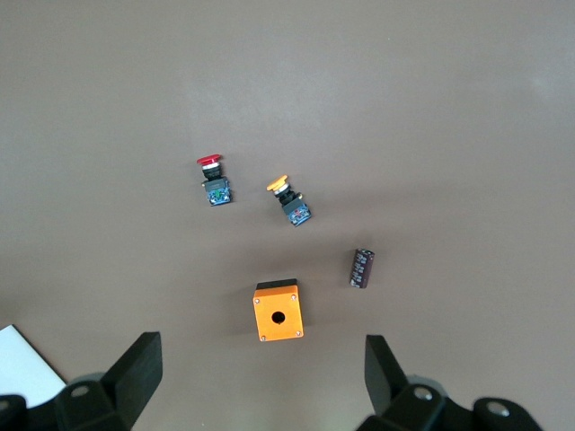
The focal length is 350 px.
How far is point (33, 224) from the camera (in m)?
0.59
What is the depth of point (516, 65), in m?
0.54
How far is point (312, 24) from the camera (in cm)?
52.6
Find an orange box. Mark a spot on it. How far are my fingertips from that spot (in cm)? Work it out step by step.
Where the fingertips would meet: pixel (266, 343), depth ≈ 16.4 cm
Orange box: pixel (276, 298), depth ≈ 54.9 cm
Forward = object depth − fingertip depth = 54.9 − 16.4 = 38.5 cm
Right of the fingertips ≈ -1.0 cm
Down from the fingertips ≈ 6.9 cm
Total distance = √(forward² + right² + down²) = √(38.5² + (-1.0)² + 6.9²) = 39.1 cm
